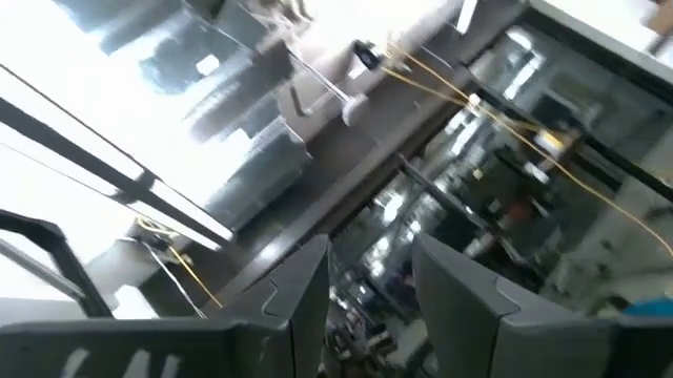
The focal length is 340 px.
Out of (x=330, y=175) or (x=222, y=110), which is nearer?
(x=222, y=110)

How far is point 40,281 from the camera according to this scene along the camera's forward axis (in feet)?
2.65

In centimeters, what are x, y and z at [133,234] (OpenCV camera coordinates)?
(-176.0, 36.9, 284.8)

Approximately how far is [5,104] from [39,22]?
80.4 centimetres

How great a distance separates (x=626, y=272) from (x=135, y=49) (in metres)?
3.79

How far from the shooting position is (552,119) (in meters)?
3.17

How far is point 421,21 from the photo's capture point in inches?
121.46

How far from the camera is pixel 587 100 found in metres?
3.17

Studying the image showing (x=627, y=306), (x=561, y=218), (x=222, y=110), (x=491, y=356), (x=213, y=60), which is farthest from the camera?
(x=561, y=218)

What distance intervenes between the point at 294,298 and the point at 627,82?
4.20m

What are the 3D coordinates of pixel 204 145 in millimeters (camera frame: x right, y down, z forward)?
(-1103, -363, 2722)

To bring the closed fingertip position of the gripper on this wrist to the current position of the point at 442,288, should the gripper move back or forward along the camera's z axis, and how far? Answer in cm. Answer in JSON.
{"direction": "back", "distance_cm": 2.7}

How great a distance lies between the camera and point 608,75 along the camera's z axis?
318.9cm

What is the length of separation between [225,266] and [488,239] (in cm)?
237.3

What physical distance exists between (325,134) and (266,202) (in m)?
0.90

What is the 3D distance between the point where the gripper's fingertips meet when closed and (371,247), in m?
3.27

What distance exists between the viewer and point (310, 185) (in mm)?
3356

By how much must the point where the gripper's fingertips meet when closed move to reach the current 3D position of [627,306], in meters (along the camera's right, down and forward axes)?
(0.494, 0.186, 0.491)

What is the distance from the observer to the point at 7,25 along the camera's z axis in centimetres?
159.3

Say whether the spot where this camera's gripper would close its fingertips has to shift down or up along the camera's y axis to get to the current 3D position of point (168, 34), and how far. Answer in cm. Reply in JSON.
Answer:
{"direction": "up", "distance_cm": 96.0}

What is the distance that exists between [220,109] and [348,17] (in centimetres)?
120.4

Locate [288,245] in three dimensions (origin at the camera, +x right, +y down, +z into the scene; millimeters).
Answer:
(-508, 513, 3224)

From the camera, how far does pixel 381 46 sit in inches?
119.01

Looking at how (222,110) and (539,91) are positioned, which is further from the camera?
(539,91)

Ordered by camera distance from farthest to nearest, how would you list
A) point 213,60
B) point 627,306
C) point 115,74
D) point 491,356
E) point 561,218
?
point 561,218, point 213,60, point 115,74, point 627,306, point 491,356

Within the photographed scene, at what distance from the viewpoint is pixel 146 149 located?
2429 millimetres

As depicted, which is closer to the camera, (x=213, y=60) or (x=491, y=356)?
(x=491, y=356)
